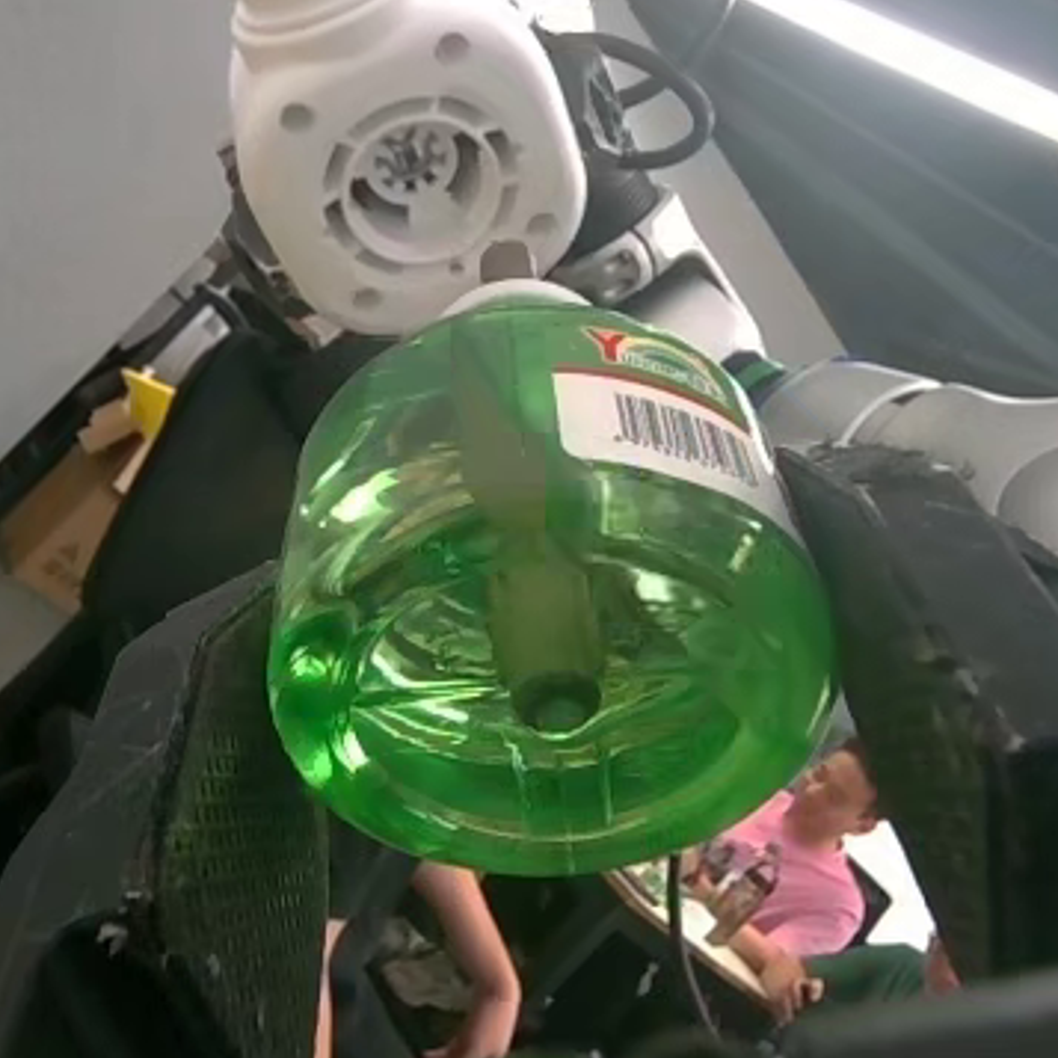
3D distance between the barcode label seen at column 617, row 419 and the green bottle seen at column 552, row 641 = 1.8 centimeters
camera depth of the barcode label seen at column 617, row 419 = 8.8 centimeters
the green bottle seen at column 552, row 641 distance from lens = 8.8 centimeters
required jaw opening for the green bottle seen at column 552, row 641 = 4.1 centimeters
